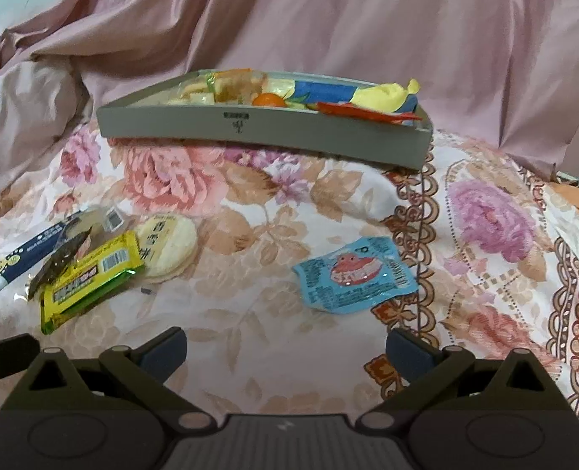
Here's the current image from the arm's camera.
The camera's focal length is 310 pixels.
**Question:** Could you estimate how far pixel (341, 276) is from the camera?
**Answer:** ~227 millimetres

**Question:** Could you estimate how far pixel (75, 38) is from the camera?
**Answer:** ~307 millimetres

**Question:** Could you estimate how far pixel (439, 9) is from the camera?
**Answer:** ~370 millimetres

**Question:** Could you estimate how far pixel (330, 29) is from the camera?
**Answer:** ~445 millimetres

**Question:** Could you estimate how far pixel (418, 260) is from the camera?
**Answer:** ~242 millimetres

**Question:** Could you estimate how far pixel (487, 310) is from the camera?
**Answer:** ~202 millimetres

